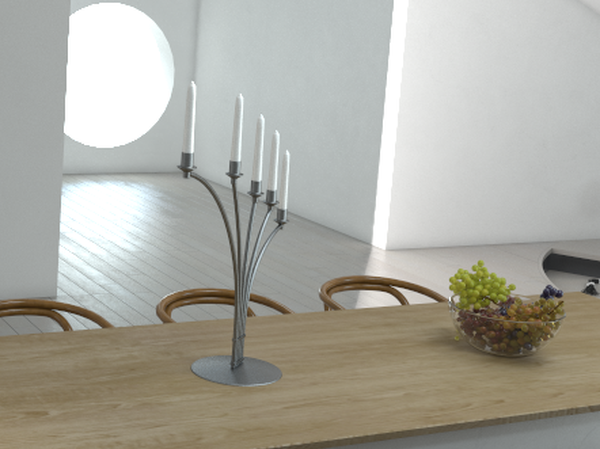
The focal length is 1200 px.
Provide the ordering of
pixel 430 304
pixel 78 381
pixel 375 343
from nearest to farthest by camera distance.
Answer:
pixel 78 381, pixel 375 343, pixel 430 304

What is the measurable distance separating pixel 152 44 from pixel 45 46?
19.3 metres

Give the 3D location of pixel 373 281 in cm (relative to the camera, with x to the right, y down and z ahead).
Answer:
(30, 23, 508)

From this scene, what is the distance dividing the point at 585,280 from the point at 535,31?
1922mm

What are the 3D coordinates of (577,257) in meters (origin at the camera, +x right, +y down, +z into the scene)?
(2.12, 0.24, 9.53)

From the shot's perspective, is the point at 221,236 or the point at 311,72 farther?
the point at 311,72

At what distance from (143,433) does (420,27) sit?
246 inches

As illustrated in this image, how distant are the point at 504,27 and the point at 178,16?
3.54m

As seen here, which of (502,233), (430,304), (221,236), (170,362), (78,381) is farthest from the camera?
(502,233)

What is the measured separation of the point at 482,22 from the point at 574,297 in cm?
469

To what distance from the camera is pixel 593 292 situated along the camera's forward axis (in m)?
9.02

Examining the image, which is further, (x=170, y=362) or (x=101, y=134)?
(x=101, y=134)

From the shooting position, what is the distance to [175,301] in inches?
179

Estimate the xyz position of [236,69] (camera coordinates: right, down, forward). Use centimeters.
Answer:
(-57, -141, 1089)

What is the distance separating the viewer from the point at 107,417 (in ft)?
10.0

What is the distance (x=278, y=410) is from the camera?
3.23 meters

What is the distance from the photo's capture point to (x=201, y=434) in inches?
118

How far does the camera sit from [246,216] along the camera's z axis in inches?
388

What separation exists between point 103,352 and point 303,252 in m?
5.17

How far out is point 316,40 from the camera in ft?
31.9

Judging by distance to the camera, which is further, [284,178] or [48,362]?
[284,178]

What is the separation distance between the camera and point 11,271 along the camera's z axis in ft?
22.5

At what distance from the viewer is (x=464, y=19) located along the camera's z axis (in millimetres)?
8965
